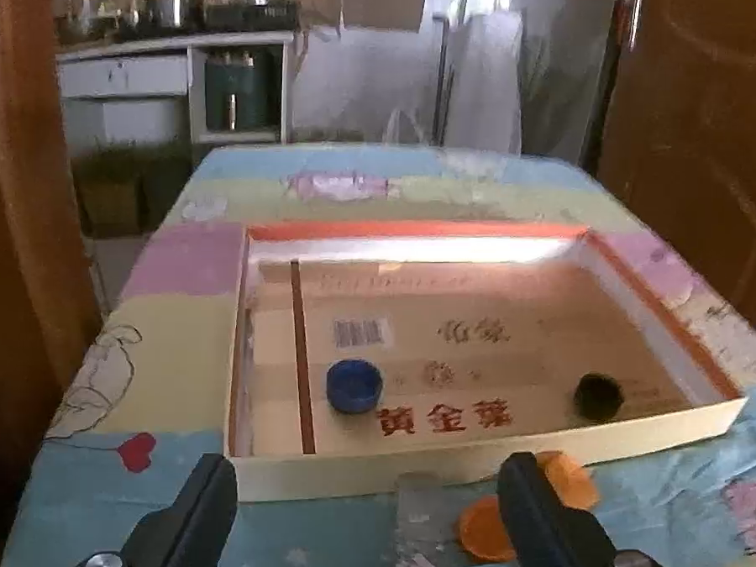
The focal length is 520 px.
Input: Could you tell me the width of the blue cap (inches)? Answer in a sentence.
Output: A grasp on the blue cap requires a jaw opening of about 1.2 inches.
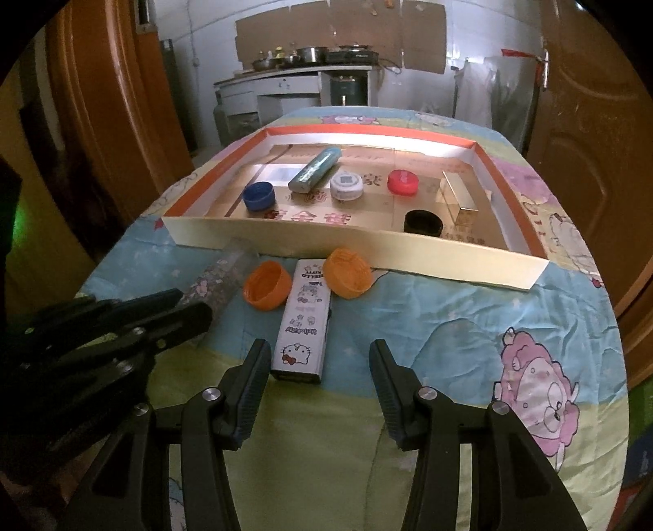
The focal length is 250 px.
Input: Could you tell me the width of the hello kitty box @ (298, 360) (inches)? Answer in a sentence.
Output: A grasp on the hello kitty box @ (298, 360) requires a jaw opening of about 1.0 inches.
